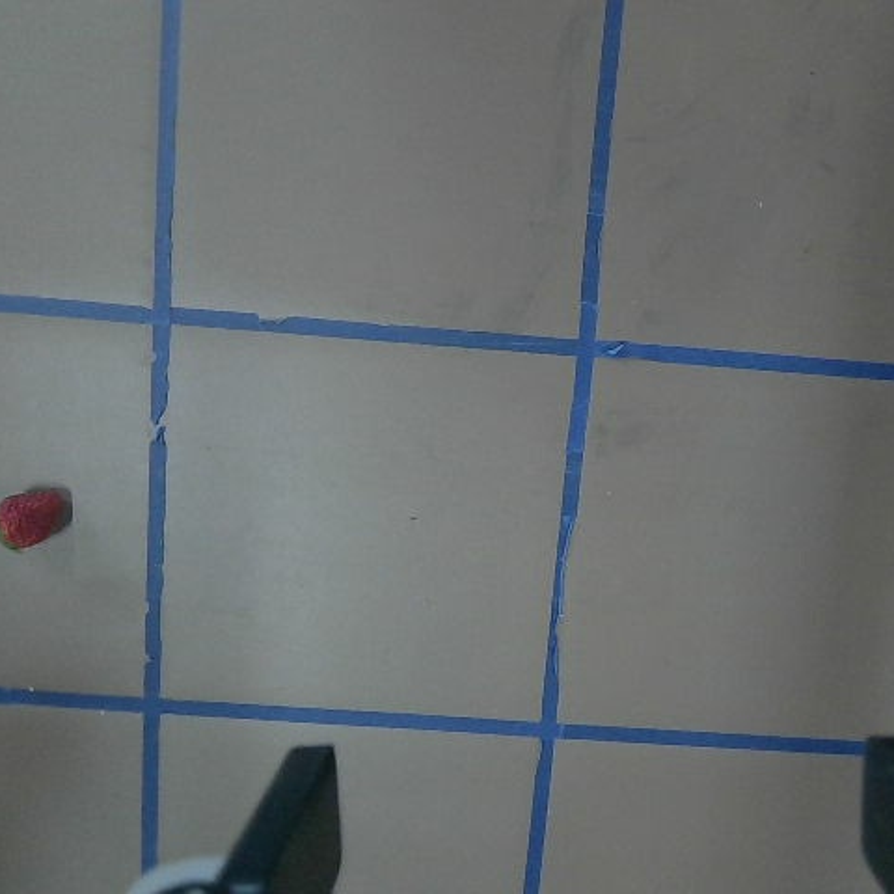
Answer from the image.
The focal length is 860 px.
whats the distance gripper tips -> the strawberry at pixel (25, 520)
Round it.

44 cm away.

